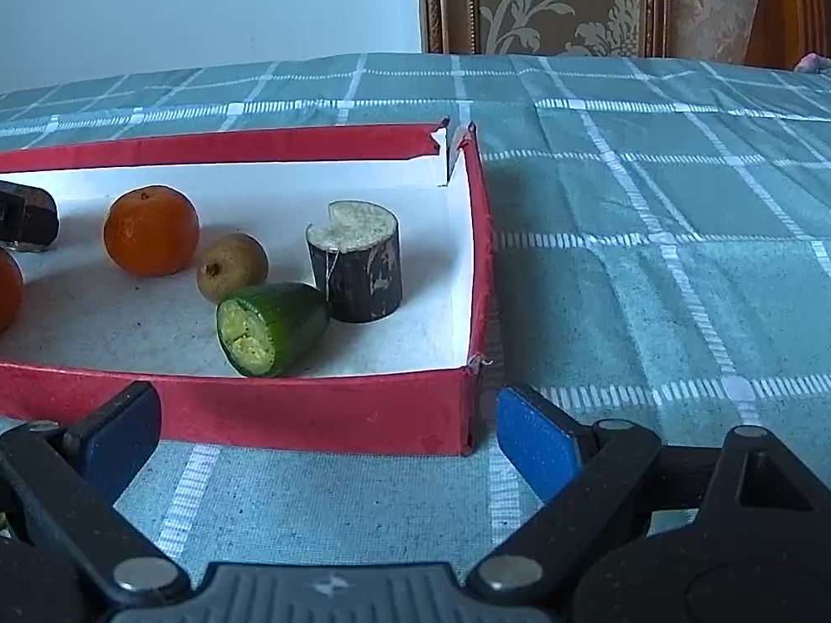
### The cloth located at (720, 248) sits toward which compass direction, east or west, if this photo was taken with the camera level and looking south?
West.

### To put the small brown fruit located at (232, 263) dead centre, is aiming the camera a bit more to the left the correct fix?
Yes.

